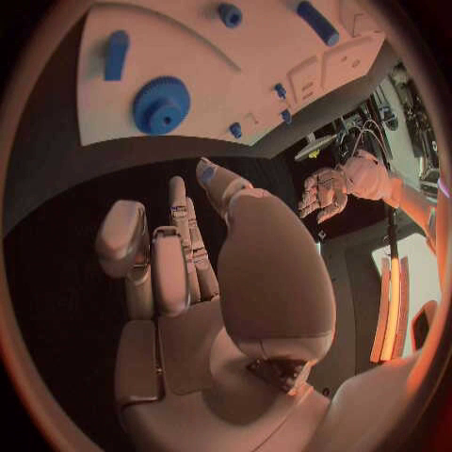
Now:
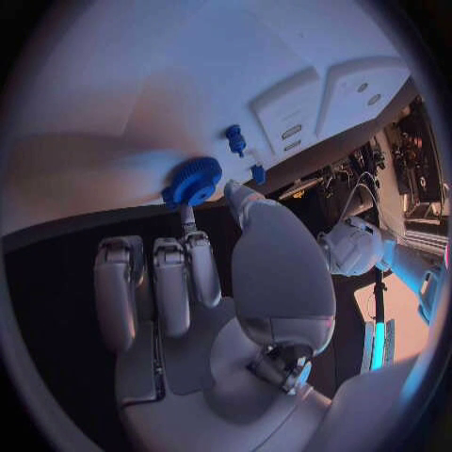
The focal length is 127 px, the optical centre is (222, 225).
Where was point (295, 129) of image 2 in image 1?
[309, 84]
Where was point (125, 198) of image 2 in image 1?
[211, 125]
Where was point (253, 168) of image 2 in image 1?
[283, 112]
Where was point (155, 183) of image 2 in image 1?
[232, 115]
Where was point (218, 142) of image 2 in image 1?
[272, 93]
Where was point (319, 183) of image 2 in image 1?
[333, 140]
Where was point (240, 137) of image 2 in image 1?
[283, 88]
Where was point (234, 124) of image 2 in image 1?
[279, 83]
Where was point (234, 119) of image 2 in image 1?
[280, 80]
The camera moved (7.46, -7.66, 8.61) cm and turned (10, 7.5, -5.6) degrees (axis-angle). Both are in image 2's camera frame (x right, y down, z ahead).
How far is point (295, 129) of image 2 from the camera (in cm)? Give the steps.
In image 1: (309, 84)
Lens distortion: too large to triangulate
Depth by eye ~ 10.8 cm
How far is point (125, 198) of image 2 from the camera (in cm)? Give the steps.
In image 1: (211, 125)
Lens distortion: too large to triangulate
Depth by eye ~ 11.6 cm
